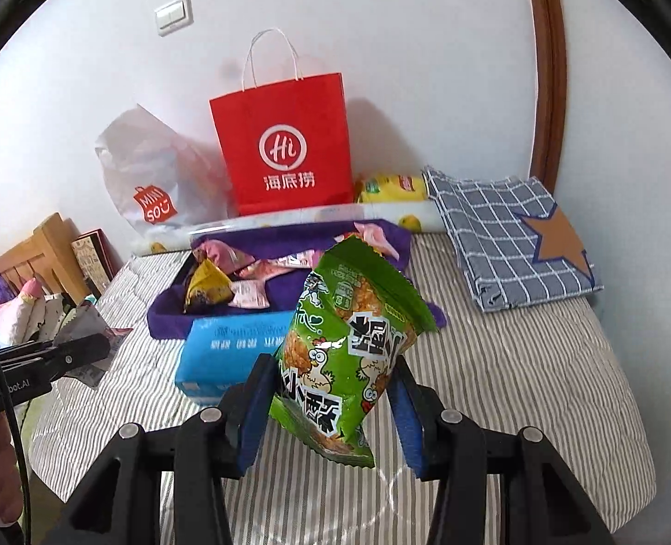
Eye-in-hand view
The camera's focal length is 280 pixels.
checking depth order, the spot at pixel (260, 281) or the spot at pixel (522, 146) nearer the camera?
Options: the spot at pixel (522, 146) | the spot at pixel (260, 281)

the spot at pixel (260, 281)

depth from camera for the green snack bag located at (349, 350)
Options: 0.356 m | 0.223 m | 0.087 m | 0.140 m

0.087 m

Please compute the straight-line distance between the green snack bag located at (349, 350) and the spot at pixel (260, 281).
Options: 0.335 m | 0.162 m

0.335 m

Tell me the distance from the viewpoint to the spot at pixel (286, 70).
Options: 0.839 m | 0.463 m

0.463 m

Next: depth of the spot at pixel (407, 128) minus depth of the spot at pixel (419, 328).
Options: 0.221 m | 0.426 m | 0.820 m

0.426 m

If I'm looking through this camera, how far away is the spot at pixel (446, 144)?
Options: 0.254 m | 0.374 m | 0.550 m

0.550 m

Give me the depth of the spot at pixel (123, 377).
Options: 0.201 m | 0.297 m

0.297 m

